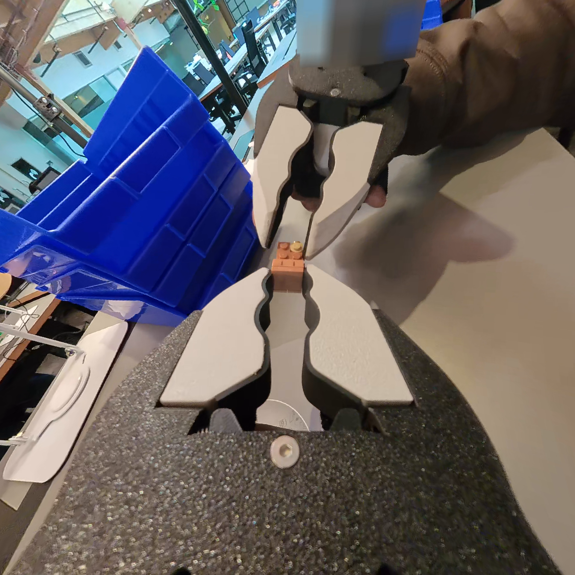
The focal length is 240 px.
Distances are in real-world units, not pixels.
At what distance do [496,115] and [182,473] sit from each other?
34.5cm

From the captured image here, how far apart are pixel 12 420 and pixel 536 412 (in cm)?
202.0

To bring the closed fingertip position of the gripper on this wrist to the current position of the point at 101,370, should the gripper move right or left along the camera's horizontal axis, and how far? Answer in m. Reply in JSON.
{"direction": "left", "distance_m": 0.290}

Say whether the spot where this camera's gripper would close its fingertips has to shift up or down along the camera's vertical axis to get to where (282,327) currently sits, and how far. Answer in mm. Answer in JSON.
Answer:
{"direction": "down", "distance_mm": 52}

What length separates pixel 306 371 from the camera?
0.242ft

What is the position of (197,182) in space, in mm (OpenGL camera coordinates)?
(-95, 111, -255)

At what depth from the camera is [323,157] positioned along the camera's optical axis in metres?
0.18

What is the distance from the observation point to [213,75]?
4.50 meters

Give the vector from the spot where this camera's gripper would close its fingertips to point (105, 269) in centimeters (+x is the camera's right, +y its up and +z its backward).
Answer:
(-14.2, 0.5, -4.6)

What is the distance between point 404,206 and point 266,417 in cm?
25.5

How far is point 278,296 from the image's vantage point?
0.927 feet

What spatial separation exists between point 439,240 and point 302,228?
169 millimetres

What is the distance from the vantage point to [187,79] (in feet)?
12.77

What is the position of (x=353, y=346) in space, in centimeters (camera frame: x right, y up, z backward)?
(2.2, -1.9, -7.9)

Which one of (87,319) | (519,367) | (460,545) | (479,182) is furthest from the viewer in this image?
(87,319)

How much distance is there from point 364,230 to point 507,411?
0.643 feet

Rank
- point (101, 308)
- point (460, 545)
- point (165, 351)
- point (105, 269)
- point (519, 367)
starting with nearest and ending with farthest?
point (460, 545) → point (165, 351) → point (519, 367) → point (105, 269) → point (101, 308)

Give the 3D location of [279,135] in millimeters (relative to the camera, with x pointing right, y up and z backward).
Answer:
(-5, 96, -153)

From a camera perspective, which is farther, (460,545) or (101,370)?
(101,370)

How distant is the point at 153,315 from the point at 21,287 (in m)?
2.19

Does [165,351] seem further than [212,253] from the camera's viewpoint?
No

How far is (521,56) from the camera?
20.2 centimetres

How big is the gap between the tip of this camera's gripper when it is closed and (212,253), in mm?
161

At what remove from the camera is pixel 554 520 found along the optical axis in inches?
4.37

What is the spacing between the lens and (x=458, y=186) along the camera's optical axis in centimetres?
24.3

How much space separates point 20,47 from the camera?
15.200 feet

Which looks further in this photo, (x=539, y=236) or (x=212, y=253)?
(x=212, y=253)
